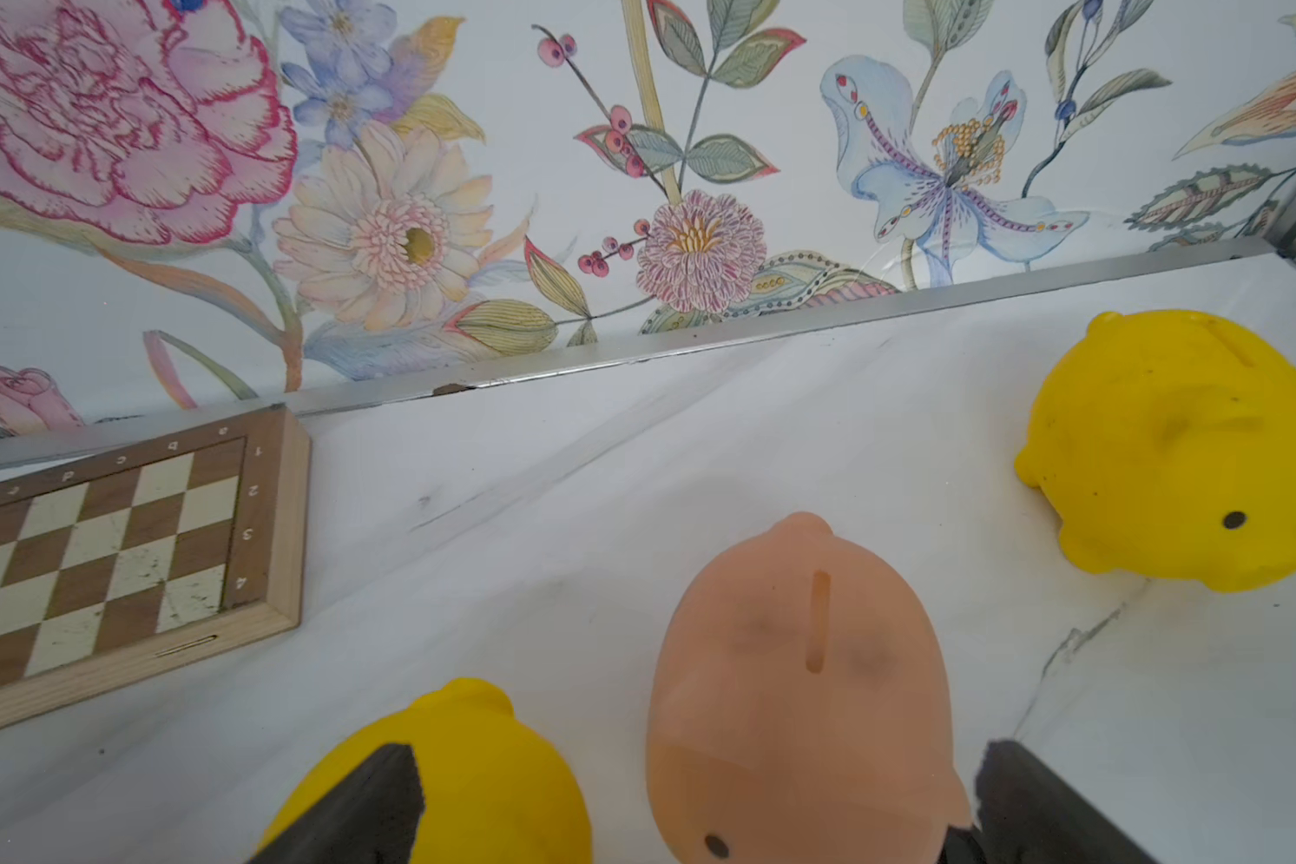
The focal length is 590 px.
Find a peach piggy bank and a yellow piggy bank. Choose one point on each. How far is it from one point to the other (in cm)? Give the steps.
Peach piggy bank: pixel (809, 799), depth ≈ 14.8 cm
Yellow piggy bank: pixel (1186, 455), depth ≈ 21.5 cm
Offset in the image plane ≈ 17.1 cm
Depth offset = 21.5 − 14.8 = 6.7 cm
Total distance = √(offset in the image plane² + depth offset²) = √(17.1² + 6.7²) = 18.4 cm
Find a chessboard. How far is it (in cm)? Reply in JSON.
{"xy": [75, 578], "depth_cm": 27.2}
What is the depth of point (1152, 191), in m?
0.43
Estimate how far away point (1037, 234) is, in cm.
43.6
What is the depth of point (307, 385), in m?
0.41
